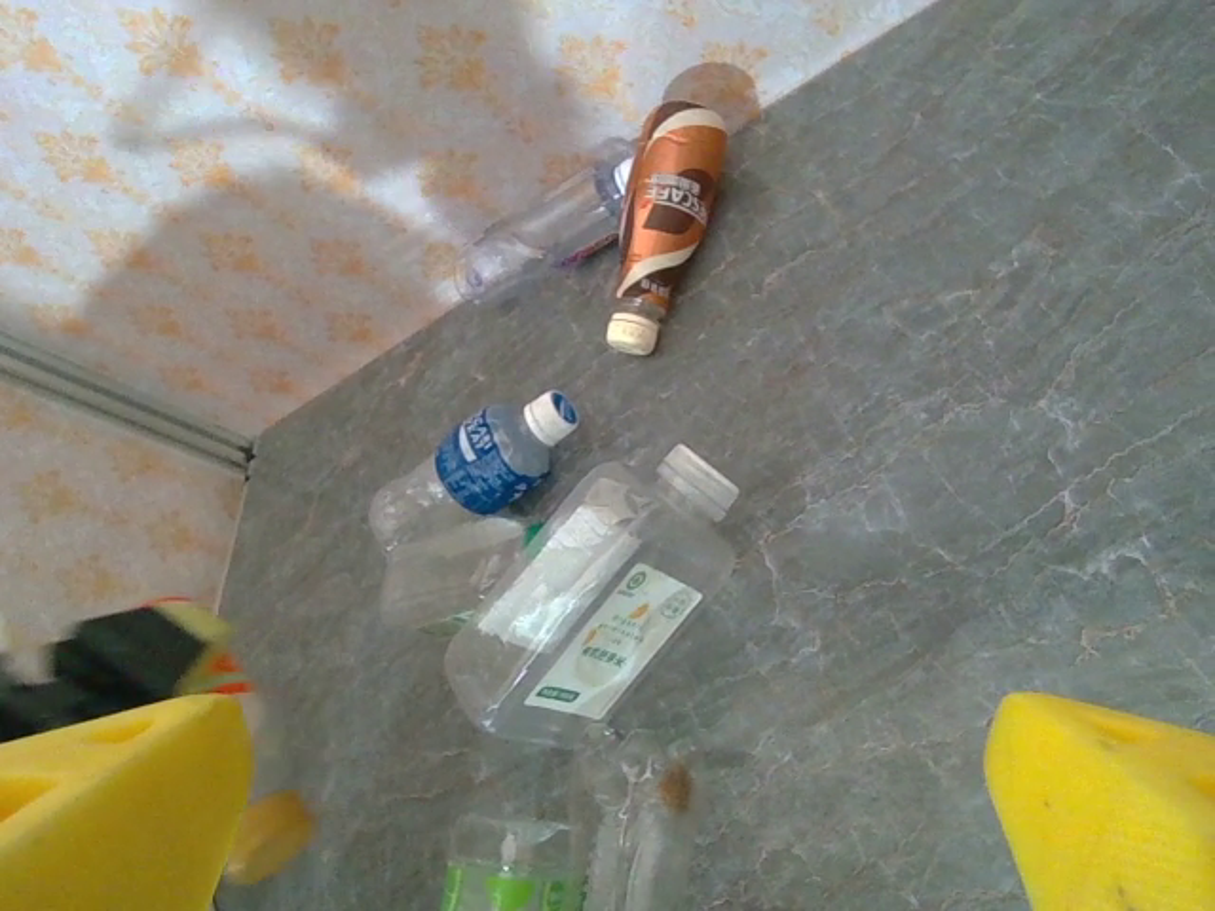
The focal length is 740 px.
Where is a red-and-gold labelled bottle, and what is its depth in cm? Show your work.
Position in the image: (680, 147)
Endpoints: (631, 354), (694, 104)
Size in pixels = √((694 - 631)² + (354 - 104)²) = 258 px
Real size ≈ 16.8 cm
Distance from the camera = focal length · real size / size in pixels = 740 · 16.8 / 258 = 48.2 cm
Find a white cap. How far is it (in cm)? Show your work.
Position in the image: (551, 416)
Endpoints: (537, 397), (564, 437)
Size in pixels = √((564 - 537)² + (437 - 397)²) = 48 px
Real size ≈ 3.0 cm
Distance from the camera = focal length · real size / size in pixels = 740 · 3.0 / 48 = 46.2 cm
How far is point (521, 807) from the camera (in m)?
0.413
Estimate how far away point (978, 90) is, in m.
0.416
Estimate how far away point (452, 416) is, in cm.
61.5
